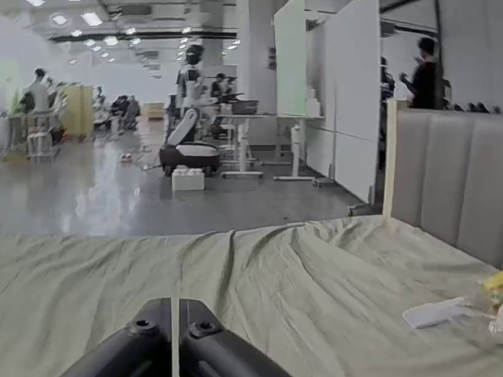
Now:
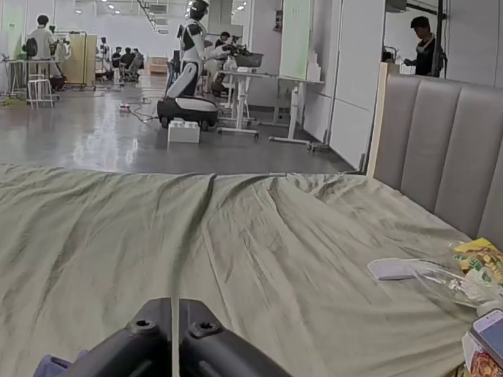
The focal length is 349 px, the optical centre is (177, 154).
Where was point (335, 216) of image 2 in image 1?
[362, 266]
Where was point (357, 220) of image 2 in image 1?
[384, 266]
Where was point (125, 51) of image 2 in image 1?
[122, 99]
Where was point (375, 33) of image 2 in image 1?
[373, 66]
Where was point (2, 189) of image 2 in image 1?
[16, 263]
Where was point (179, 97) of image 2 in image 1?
[180, 144]
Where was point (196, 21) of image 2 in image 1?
[192, 67]
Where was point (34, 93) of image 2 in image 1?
[34, 147]
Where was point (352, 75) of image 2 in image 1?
[352, 107]
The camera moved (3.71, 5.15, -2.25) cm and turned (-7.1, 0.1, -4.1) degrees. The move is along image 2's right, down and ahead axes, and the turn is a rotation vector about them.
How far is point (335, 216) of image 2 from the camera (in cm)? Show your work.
Match in image 1: (362, 266)
Lens distortion: too large to triangulate
Depth ≈ 74.7 cm
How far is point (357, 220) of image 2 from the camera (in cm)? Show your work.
Match in image 1: (384, 266)
Lens distortion: too large to triangulate
Depth ≈ 72.2 cm
